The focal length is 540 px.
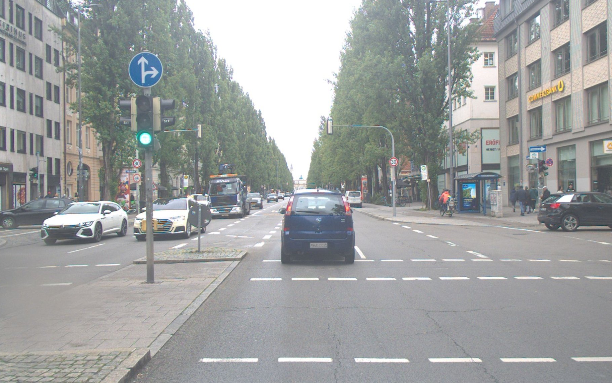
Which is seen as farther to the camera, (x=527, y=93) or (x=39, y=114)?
(x=39, y=114)

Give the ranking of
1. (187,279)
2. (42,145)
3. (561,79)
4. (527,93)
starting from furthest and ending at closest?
(42,145) → (527,93) → (561,79) → (187,279)

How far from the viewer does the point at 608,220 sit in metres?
20.8

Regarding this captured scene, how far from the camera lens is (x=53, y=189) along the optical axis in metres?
51.4

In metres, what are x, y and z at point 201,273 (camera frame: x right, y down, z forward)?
(-2.04, 1.53, 10.65)

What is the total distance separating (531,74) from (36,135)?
41.9 metres

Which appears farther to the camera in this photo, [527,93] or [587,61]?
[527,93]

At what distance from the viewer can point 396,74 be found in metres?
42.7

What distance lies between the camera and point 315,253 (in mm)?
11391

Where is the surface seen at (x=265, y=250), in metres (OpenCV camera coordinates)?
(-1.14, 1.58, 15.20)

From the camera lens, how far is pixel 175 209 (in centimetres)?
2310

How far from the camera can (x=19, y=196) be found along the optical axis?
45.0 metres

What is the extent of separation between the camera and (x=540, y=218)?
21551 millimetres

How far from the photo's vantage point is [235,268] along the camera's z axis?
37.8ft

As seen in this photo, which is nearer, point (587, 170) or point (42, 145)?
point (587, 170)

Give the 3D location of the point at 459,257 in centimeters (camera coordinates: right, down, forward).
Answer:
(382, 157, 1346)

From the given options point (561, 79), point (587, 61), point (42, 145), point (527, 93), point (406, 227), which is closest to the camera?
point (406, 227)

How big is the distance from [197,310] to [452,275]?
5.35 m

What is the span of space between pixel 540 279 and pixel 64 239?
1581cm

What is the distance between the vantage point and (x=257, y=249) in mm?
15684

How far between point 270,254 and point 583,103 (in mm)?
27343

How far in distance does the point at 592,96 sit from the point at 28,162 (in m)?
43.6

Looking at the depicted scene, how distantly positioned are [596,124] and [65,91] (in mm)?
47062
